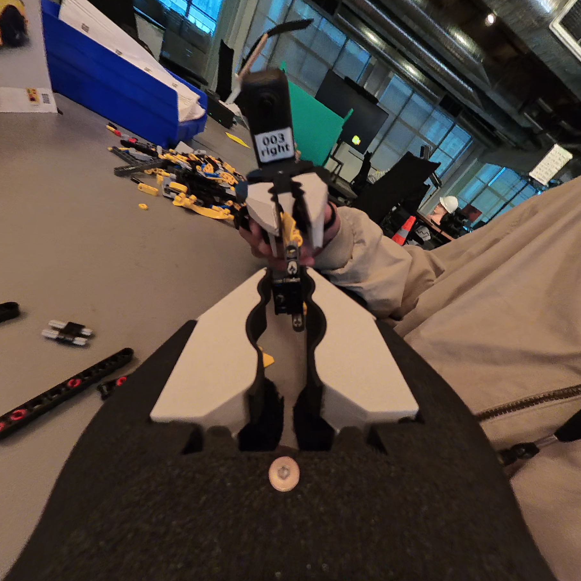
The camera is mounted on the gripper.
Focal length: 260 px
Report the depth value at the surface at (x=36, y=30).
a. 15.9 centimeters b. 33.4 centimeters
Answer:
b
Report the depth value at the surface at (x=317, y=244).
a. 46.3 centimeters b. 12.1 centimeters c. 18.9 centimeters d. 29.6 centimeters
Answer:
c
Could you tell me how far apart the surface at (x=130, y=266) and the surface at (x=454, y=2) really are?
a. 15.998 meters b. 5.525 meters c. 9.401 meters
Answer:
b
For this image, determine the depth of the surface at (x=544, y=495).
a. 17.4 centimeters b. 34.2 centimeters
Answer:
a
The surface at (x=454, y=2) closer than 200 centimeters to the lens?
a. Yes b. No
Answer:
b
